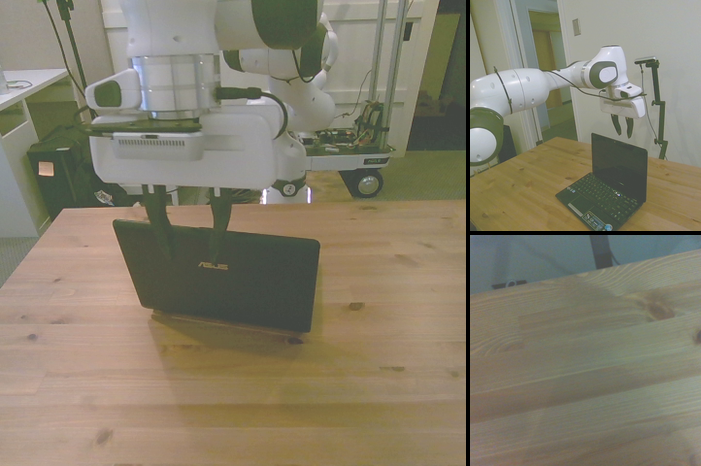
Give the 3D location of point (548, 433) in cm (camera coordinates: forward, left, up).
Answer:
(35.0, 4.4, -9.9)

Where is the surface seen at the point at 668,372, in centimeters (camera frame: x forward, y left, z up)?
(35.8, -10.3, -2.7)

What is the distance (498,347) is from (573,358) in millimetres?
96

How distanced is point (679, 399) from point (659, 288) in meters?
0.14

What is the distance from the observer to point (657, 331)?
0.37m

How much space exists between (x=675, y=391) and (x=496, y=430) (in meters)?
0.22

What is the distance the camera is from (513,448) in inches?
13.73

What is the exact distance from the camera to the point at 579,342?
0.37 m

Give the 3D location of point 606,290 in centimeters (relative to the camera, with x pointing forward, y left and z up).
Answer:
(38.4, -2.8, 8.0)

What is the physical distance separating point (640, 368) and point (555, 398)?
11.1 centimetres

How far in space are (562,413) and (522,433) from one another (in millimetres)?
52

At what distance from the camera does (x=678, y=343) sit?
0.36 m

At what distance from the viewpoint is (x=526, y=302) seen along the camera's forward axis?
1.265ft

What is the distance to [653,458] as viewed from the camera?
33.8cm

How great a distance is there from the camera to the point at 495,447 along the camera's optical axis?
35.0 centimetres

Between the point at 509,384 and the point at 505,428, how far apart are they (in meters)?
0.05

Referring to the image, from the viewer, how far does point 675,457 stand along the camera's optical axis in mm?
337

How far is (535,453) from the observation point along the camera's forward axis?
1.136 ft
